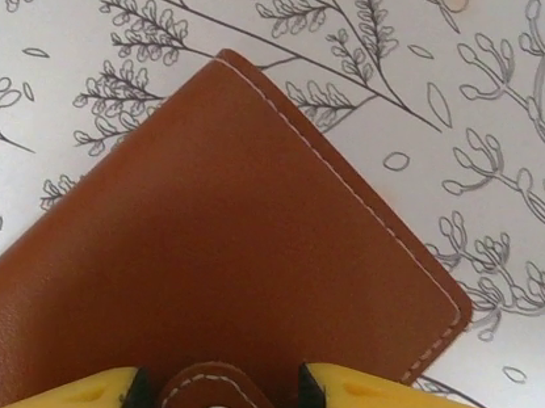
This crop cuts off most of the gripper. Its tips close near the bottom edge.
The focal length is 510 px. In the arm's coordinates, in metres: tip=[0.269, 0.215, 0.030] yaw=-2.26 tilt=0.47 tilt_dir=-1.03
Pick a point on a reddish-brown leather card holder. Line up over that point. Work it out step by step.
Reddish-brown leather card holder: at (223, 239)
Where the gripper would land: (224, 388)
Gap right in the image: about 0.000 m
Gap up in the image: about 0.027 m
Image right, in the arm's axes = (cos(yaw), sin(yaw)) = (cos(-2.26), sin(-2.26)) = (-0.636, -0.772)
Image up, in the arm's axes = (-sin(yaw), cos(yaw)) = (0.772, -0.636)
Move = gap right * image right + gap up * image up = 0.000 * (-0.636, -0.772) + 0.027 * (0.772, -0.636) = (0.021, -0.017) m
Target = tip + move = (0.269, 0.215) + (0.021, -0.017) = (0.290, 0.198) m
Distance to move = sqrt(0.021^2 + (-0.017)^2) = 0.027 m
Lined up to begin with (within 0.02 m)? 0.027 >= 0.02, so no
